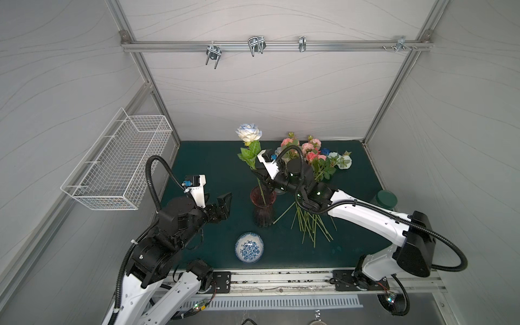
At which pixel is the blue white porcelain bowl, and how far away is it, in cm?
(249, 247), 82.9 cm
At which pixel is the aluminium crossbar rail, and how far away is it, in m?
(126, 45), 0.790 m
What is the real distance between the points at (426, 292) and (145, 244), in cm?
95.7
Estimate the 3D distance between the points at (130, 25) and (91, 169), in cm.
59.4
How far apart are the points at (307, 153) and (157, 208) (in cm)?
82.6
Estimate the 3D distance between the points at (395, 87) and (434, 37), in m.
0.23
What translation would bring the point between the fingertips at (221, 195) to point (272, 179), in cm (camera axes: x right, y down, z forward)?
16.6, -5.5, -1.7
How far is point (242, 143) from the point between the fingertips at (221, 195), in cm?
18.4
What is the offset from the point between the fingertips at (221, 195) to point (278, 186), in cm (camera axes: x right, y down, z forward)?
18.3, -3.2, -2.3
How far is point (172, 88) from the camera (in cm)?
99.7
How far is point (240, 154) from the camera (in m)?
0.67
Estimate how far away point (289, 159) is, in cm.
106.8
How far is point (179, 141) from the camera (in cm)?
125.7
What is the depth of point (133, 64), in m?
0.86
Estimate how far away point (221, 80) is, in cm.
97.1
